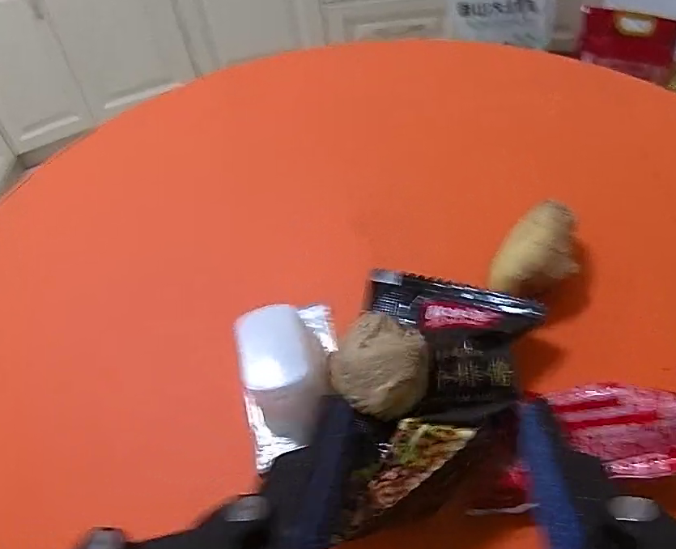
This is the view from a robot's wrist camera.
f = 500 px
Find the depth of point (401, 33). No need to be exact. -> roughly 128 centimetres
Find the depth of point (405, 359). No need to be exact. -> roughly 12 centimetres
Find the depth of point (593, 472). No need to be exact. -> roughly 8 centimetres
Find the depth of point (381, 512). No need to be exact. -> roughly 11 centimetres
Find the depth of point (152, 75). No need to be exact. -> roughly 136 centimetres
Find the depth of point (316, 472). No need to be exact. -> roughly 9 centimetres
